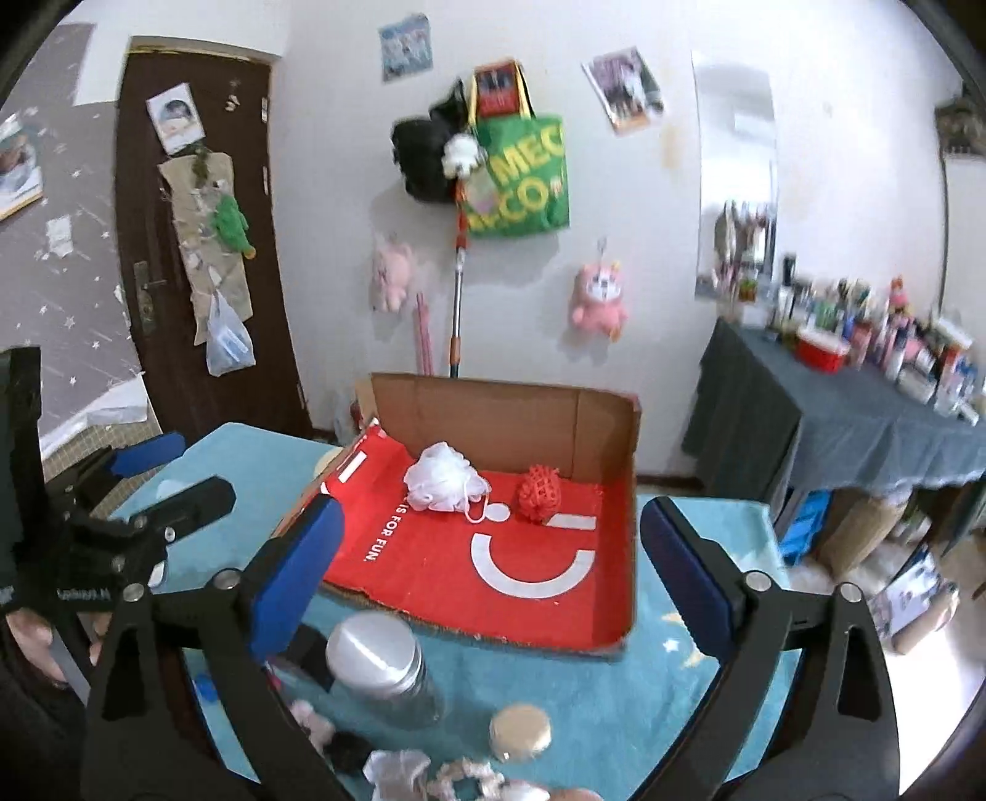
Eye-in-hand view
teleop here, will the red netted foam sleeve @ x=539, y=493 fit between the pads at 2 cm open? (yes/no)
No

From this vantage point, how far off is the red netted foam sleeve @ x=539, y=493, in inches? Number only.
16.0

